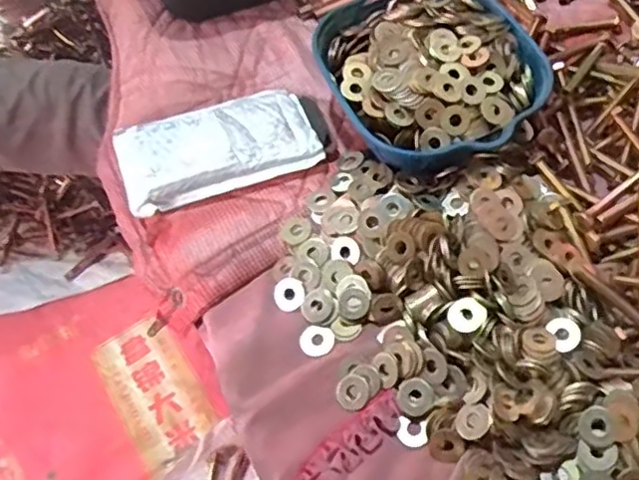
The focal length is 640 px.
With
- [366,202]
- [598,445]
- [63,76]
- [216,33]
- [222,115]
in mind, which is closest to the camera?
[598,445]

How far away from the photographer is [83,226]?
1.089 m

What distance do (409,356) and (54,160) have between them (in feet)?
2.166

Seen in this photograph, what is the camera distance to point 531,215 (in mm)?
510

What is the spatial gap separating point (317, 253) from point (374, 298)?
0.206 feet

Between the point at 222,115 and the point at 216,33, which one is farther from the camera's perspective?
the point at 216,33

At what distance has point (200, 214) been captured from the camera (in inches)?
21.55

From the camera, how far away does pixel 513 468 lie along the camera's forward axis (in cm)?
42.1

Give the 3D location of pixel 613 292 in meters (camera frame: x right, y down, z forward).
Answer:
(0.227, 0.040, 0.470)

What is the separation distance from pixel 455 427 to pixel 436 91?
26.0 centimetres

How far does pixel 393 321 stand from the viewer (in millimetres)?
497

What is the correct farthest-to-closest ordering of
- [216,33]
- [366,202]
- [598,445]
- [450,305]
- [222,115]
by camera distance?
1. [216,33]
2. [222,115]
3. [366,202]
4. [450,305]
5. [598,445]

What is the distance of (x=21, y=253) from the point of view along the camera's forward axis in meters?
1.078

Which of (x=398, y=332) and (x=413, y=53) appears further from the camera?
(x=413, y=53)

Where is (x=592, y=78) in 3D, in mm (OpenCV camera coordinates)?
(268, -159, 586)

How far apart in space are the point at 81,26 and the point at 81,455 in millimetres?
647

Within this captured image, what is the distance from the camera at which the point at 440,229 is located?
1.640ft

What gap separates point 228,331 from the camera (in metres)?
0.509

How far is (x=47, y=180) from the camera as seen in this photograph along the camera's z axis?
41.98 inches

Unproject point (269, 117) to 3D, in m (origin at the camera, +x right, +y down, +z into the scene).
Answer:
(-0.043, -0.112, 0.578)

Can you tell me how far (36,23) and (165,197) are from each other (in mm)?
695

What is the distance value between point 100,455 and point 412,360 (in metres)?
0.628

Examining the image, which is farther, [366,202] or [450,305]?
[366,202]
